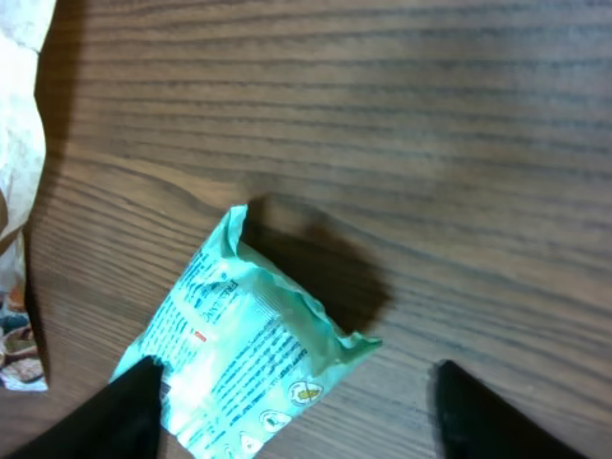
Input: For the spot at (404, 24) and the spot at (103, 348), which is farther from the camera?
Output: spot at (103, 348)
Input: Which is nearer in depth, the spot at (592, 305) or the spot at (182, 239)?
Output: spot at (592, 305)
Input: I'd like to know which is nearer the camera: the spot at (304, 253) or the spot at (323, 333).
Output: spot at (323, 333)
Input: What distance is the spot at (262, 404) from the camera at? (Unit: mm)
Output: 153
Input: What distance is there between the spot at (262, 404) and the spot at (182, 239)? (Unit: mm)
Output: 78
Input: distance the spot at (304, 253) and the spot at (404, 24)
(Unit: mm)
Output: 88
